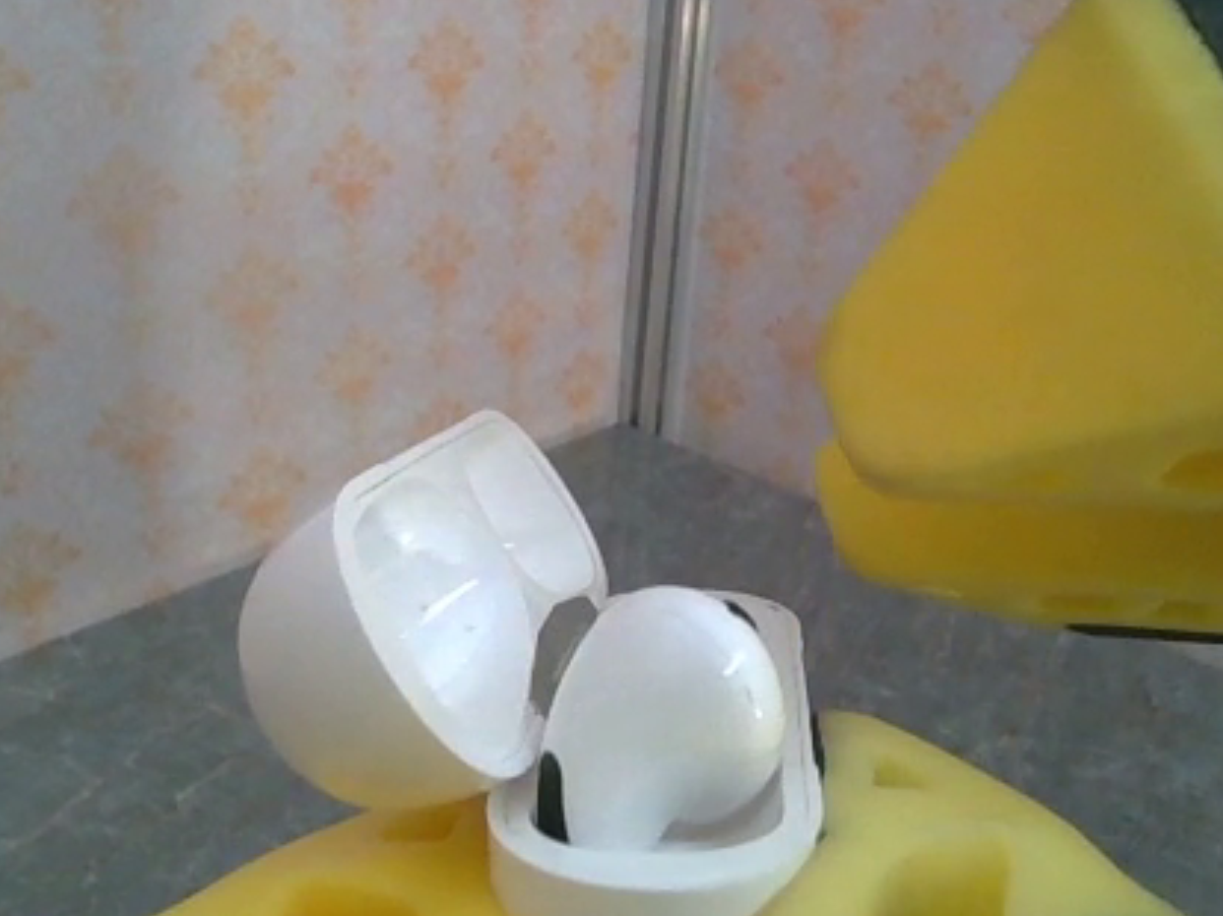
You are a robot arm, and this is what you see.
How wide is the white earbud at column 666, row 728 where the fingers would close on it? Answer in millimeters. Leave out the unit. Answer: 15
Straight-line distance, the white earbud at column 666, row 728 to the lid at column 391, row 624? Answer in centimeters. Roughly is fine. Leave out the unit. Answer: 2
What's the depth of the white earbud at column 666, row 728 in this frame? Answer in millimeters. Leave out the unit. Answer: 71
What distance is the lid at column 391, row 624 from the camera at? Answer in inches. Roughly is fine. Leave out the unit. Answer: 3
